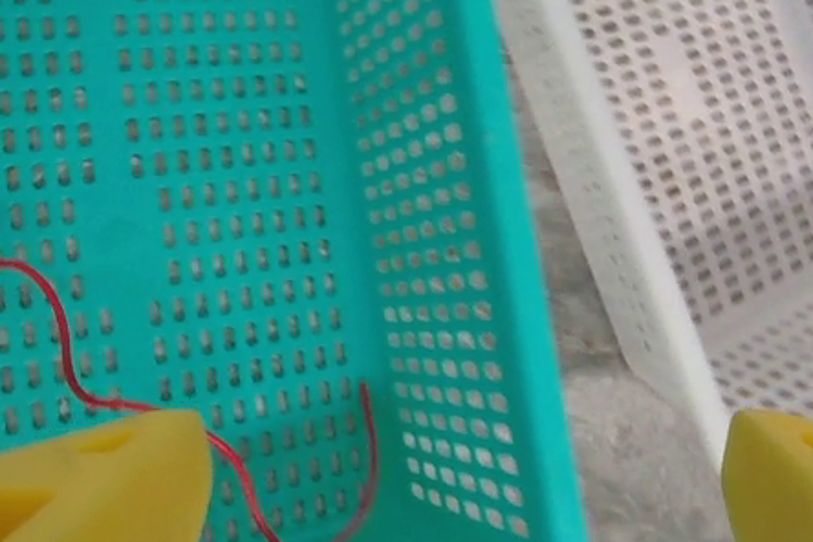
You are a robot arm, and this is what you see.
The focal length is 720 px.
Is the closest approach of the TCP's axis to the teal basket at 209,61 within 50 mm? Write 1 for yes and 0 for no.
0
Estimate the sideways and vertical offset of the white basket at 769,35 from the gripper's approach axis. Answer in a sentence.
In the gripper frame, pointing the fingers straight at the white basket at 769,35 calls for a shift of 182 mm right and 33 mm down.
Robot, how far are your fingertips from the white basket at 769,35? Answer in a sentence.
Distance from the claw tips to the white basket at 769,35 is estimated at 400 mm.
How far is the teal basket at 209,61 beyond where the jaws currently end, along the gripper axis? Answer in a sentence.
The approach depth from the fingertips to the teal basket at 209,61 is about 237 mm.
